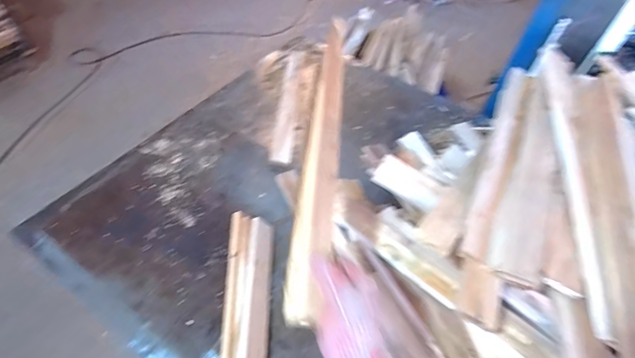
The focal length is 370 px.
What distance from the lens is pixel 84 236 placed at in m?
0.762

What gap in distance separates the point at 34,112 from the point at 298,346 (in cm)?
199.1

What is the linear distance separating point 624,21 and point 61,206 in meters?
1.268

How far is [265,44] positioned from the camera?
241.4 centimetres

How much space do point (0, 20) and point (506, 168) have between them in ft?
8.049

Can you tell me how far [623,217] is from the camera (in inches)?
19.53

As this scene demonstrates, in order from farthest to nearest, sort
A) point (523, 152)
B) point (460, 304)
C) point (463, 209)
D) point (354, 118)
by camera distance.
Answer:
point (354, 118)
point (523, 152)
point (463, 209)
point (460, 304)

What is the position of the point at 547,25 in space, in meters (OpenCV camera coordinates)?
(0.541, -0.361, 0.876)

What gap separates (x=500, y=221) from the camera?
509 mm

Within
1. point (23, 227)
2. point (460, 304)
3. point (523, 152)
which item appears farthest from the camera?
point (23, 227)

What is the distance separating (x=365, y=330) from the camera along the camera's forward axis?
375 millimetres

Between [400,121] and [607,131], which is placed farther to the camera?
[400,121]

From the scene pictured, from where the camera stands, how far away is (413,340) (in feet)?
1.884

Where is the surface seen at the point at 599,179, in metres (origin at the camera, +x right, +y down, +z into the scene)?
(0.412, 0.000, 0.543)

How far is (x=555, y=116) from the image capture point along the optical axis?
23.97 inches

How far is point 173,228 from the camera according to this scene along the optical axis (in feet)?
2.604

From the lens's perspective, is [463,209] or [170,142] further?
[170,142]

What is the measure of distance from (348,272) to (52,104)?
2.163 meters

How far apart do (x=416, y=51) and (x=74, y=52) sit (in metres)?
2.054

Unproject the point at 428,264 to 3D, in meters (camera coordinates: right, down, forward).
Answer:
(0.169, 0.130, 0.564)

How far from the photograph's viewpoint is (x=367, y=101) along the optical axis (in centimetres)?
111.4

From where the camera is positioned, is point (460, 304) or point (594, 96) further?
point (594, 96)

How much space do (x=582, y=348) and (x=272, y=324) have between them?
470 mm
